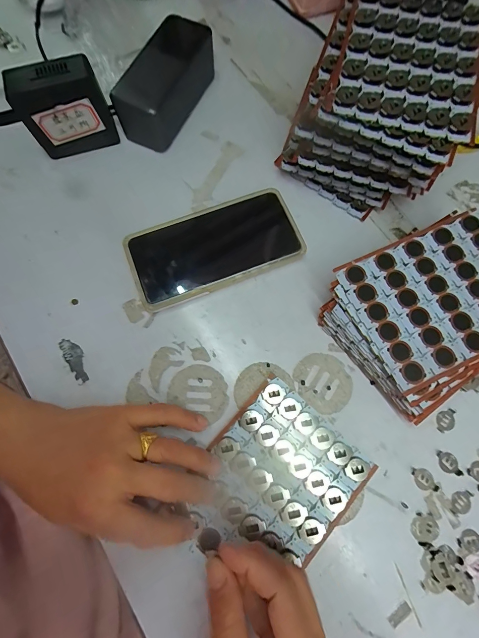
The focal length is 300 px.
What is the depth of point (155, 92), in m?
0.295
